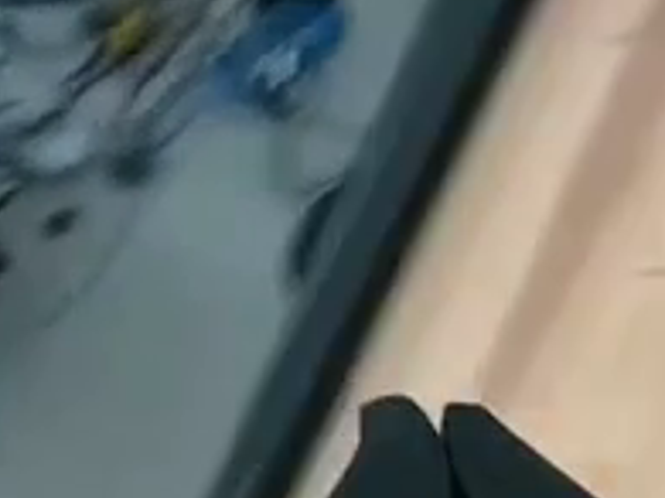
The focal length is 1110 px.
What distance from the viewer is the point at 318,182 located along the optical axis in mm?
1872

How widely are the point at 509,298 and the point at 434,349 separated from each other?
31mm

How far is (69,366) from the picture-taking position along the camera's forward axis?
81.36 inches

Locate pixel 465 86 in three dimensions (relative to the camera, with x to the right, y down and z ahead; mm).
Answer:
(51, -62, 427)

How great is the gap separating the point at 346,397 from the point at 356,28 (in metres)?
1.725

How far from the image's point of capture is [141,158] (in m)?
2.323

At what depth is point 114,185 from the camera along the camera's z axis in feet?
7.663

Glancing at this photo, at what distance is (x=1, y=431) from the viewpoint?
6.893 ft

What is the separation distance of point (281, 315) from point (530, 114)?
53.45 inches

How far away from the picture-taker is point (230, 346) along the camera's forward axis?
178.9 cm

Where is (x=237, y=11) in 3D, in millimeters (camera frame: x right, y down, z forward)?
(-205, -509, 2393)

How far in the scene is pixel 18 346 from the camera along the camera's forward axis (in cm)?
223.0

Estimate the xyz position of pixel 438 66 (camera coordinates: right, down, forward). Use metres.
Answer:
(0.042, -0.072, 0.437)

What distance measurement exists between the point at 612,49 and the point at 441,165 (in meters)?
0.075

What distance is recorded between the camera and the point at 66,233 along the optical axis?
2359mm

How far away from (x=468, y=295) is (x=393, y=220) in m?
0.047

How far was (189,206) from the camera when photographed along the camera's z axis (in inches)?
82.72
